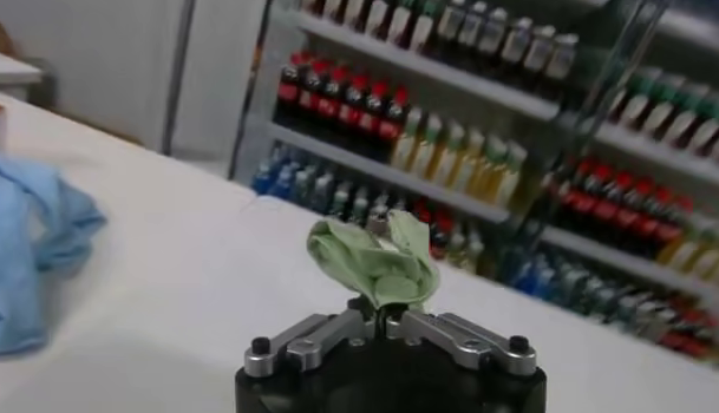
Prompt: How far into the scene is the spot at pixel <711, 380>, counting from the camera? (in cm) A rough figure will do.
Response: Roughly 59 centimeters from the viewpoint.

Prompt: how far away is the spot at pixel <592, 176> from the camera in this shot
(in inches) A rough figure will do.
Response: 50 inches.

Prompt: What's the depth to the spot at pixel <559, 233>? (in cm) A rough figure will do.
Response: That's 129 centimeters.

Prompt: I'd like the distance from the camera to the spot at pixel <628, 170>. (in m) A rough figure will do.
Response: 1.51 meters.

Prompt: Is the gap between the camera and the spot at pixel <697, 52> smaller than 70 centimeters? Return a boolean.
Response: False

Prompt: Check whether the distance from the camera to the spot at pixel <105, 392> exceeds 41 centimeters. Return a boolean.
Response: False

